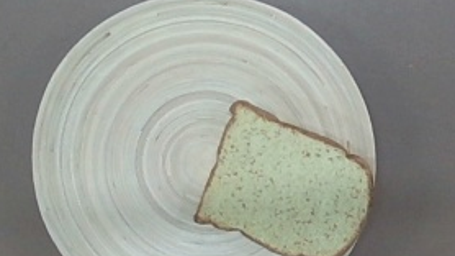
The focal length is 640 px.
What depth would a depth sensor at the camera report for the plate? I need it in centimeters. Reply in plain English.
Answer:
Close to 56.3 centimeters.
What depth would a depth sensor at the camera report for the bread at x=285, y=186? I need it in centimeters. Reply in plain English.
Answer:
Close to 54.9 centimeters.
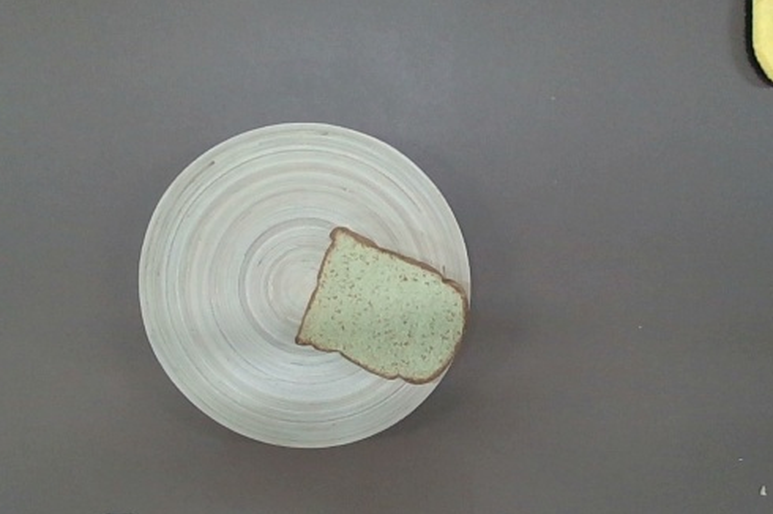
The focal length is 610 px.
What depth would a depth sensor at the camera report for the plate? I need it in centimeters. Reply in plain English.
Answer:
Close to 56.4 centimeters.
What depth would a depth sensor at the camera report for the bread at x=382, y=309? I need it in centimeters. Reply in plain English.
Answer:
Close to 54.8 centimeters.
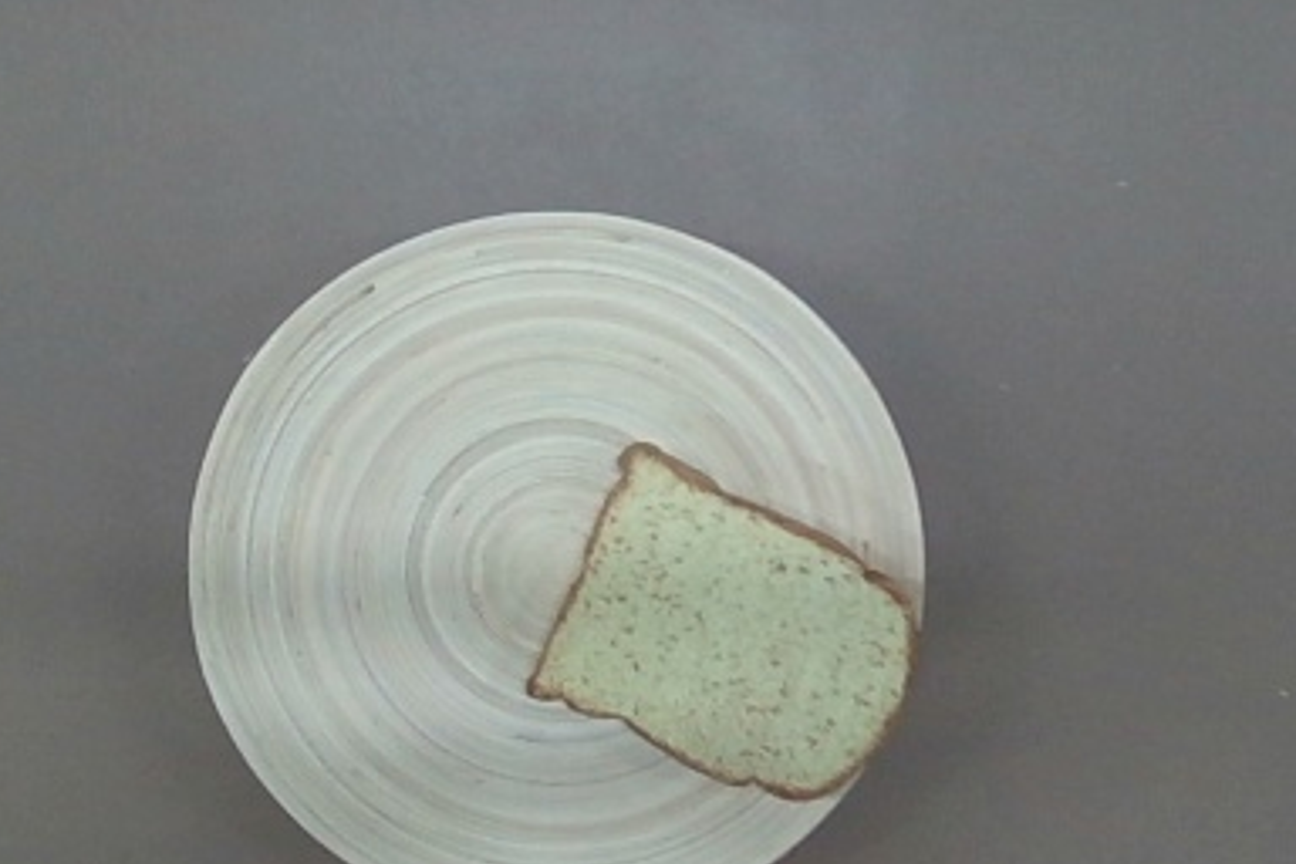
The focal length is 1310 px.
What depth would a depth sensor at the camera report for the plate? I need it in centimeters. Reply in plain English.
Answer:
Close to 54.4 centimeters.
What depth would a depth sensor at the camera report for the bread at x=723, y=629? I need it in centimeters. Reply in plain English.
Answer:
Close to 52.9 centimeters.
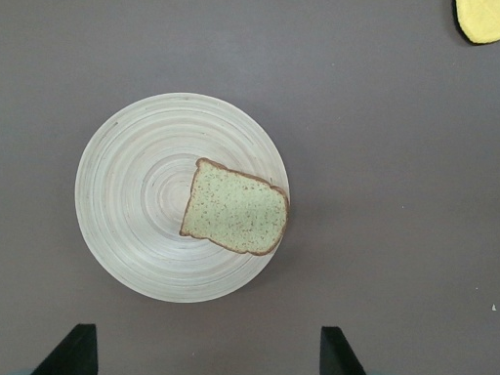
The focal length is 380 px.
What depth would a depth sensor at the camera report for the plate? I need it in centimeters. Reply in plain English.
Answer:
Close to 53.9 centimeters.
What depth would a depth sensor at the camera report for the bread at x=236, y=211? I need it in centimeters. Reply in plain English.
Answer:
Close to 52.2 centimeters.
